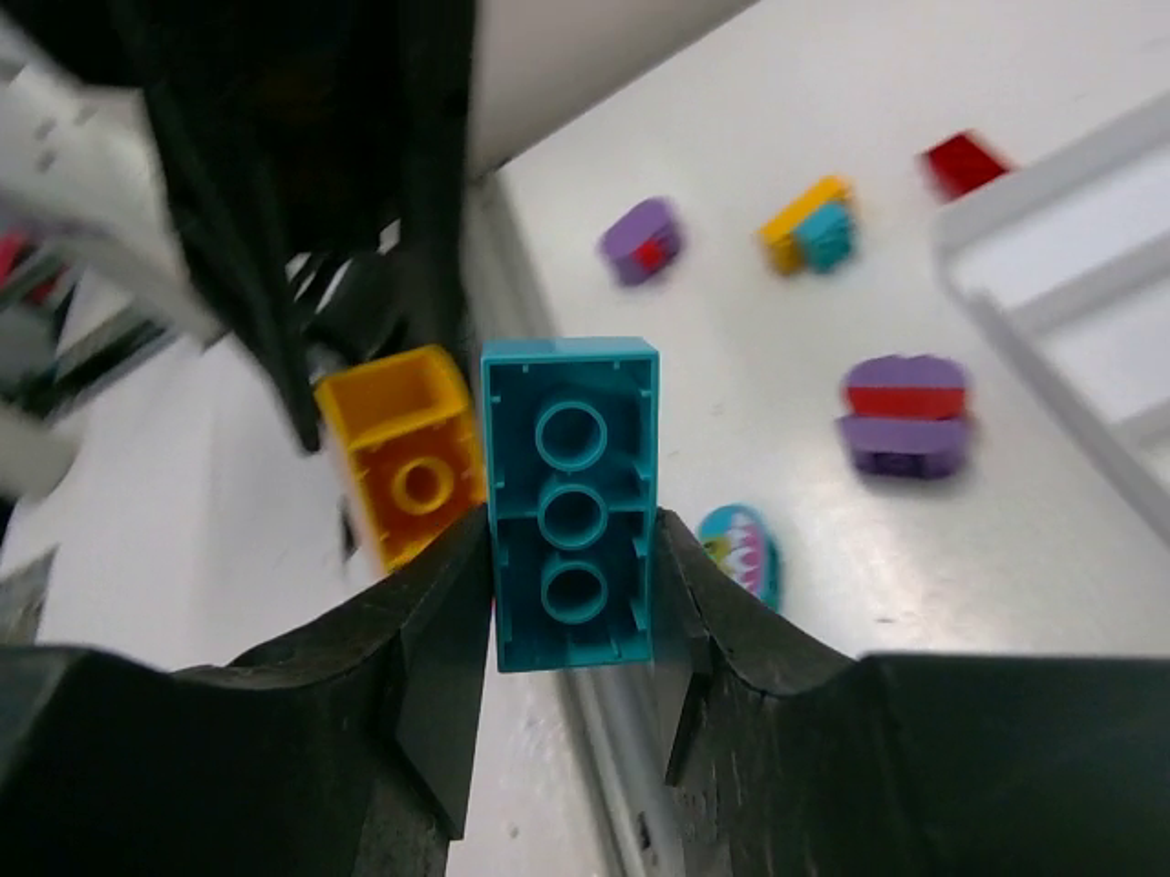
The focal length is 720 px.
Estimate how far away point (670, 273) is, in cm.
53.7
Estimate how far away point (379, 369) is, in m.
0.18
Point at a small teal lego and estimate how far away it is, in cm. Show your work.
Pixel: (571, 402)
Opposite edges: (489, 505), (655, 505)
Span in the image = 655 − 489 = 166 px
Real span ≈ 3.1 cm
Depth = focal length × real span ÷ span in the image = 720 × 3.1 ÷ 166 = 13.4 cm
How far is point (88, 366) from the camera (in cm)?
94.0
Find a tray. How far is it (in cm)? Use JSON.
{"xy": [1053, 254], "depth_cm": 40.4}
